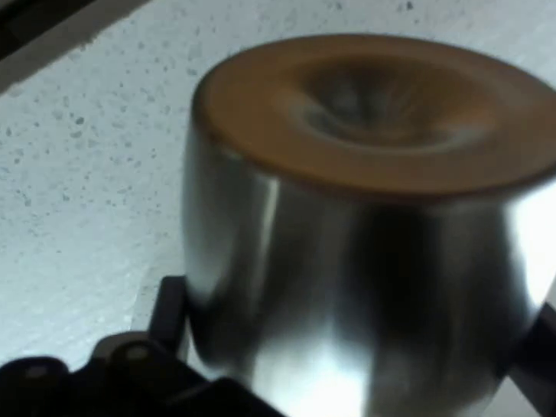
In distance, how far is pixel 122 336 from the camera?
0.386 feet

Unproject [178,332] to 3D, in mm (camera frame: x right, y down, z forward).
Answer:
(-23, 29, 127)

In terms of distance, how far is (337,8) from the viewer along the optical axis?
0.768ft

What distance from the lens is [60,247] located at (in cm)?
26.2

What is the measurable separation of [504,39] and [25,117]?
0.213m

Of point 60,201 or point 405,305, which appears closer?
point 405,305

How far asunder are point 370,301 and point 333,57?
0.218 ft

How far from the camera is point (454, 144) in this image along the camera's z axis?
11.7 cm

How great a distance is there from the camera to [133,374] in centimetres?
10.4

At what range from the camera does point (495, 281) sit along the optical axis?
0.110 meters

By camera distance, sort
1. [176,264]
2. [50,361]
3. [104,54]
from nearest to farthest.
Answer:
[50,361] < [104,54] < [176,264]

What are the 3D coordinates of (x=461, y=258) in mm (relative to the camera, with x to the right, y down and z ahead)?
(33, 9, 105)

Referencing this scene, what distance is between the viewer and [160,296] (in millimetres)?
140

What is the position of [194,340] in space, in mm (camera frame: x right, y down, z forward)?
(-21, 33, 138)

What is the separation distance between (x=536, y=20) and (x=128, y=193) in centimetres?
20.1

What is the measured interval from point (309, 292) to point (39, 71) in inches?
6.16

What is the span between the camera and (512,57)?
0.277 metres

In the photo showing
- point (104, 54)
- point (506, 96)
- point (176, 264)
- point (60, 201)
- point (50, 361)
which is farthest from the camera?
point (176, 264)

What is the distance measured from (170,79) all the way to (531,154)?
0.154 metres

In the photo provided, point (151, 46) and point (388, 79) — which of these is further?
point (151, 46)

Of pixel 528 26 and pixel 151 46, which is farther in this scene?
pixel 528 26

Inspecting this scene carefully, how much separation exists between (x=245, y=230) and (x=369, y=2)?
16.1 centimetres

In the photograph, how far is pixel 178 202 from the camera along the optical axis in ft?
0.877
